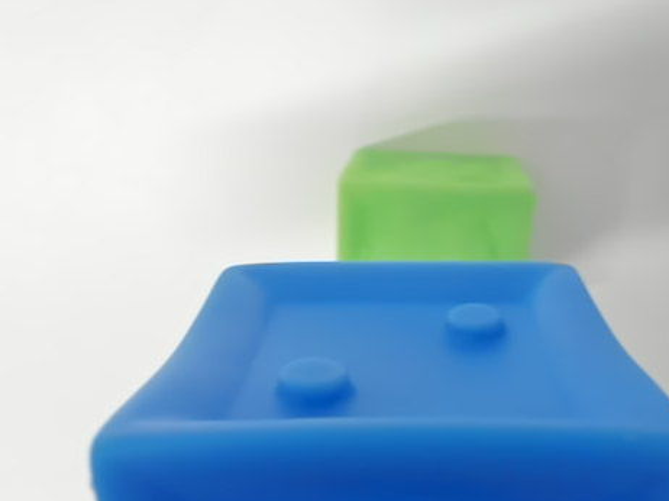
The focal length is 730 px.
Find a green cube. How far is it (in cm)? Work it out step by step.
Position in the image: (413, 204)
Edges: (339, 204), (533, 204)
Apparent size = 533 − 339 = 194 px
Physical size ≈ 5.2 cm
Distance from the camera = focal length × physical size ÷ apparent size = 730 × 5.2 ÷ 194 = 19.6 cm
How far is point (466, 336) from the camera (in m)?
0.091
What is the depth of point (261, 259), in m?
0.256
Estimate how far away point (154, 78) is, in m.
0.239
